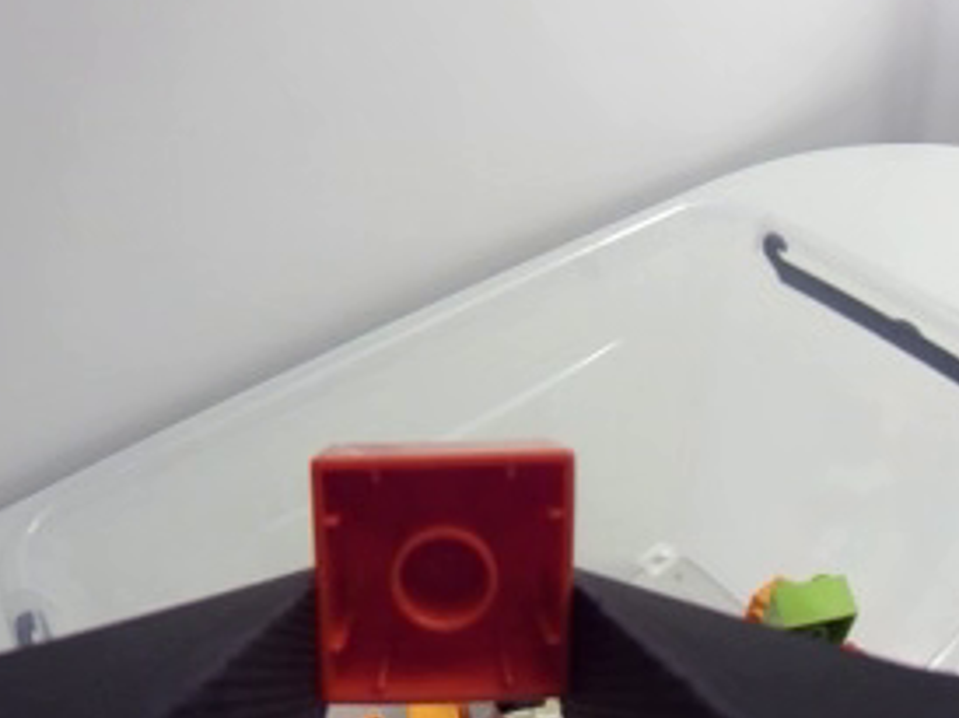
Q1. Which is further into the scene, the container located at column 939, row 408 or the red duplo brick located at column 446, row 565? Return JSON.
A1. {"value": "container"}

